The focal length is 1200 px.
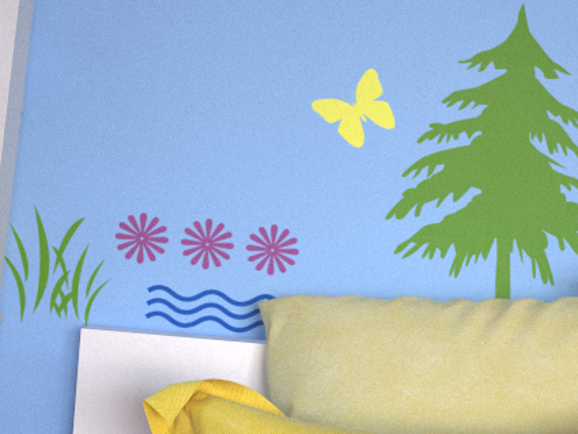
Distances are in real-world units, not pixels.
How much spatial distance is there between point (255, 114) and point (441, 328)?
46 centimetres

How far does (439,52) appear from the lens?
1.79 meters

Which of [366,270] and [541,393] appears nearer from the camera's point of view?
[541,393]

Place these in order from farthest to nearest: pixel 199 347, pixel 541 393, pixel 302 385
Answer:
1. pixel 199 347
2. pixel 302 385
3. pixel 541 393

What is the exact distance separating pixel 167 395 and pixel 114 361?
41cm

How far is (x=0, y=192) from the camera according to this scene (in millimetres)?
1609

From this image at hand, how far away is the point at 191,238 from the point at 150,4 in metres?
0.35

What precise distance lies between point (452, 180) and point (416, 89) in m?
0.14

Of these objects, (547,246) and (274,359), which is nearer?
(274,359)

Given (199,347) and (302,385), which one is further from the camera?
(199,347)

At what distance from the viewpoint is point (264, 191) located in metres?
1.80

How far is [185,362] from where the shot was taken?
5.63 ft

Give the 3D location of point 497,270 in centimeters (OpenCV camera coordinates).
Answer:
(31, 8, 178)

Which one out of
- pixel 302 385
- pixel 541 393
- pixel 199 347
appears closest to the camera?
pixel 541 393

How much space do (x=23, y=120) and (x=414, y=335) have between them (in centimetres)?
68

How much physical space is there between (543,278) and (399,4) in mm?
458

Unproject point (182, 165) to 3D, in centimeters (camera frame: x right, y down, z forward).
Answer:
(-16, -8, 180)

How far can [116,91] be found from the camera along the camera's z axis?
5.92 ft

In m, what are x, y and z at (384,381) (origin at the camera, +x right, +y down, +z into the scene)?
(0.12, 0.21, 1.49)

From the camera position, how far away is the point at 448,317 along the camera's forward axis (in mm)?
1554

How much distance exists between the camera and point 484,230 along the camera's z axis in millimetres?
1786

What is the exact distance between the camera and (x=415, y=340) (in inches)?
60.0

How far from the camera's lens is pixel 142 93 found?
1.80 meters
